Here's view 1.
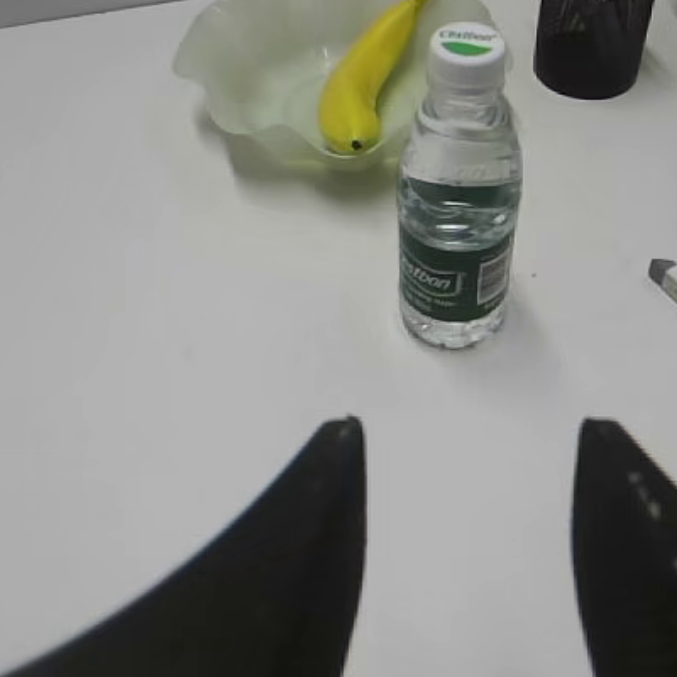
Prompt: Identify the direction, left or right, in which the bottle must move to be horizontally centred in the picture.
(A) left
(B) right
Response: (A)

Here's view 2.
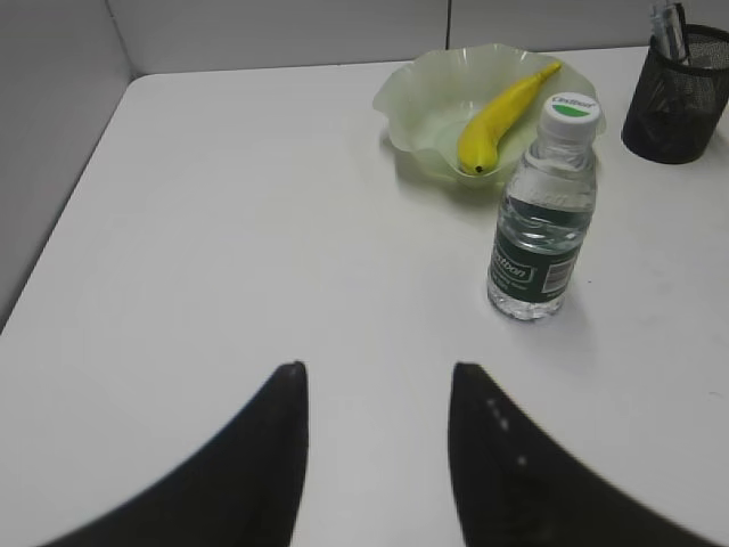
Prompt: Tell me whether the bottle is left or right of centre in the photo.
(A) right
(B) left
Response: (A)

